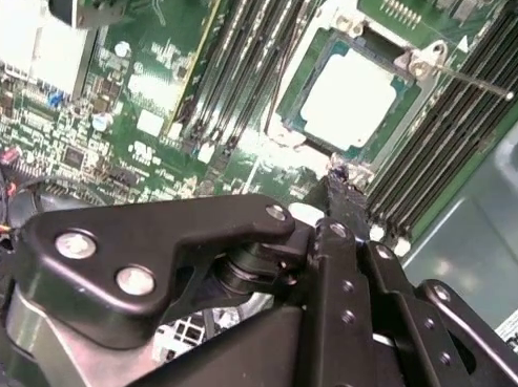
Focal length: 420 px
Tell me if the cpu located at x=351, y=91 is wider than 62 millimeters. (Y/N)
N
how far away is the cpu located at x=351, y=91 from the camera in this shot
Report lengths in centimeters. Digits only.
23
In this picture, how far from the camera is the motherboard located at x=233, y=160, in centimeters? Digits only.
26
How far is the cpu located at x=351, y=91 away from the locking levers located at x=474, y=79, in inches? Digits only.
3
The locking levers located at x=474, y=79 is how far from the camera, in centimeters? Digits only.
23
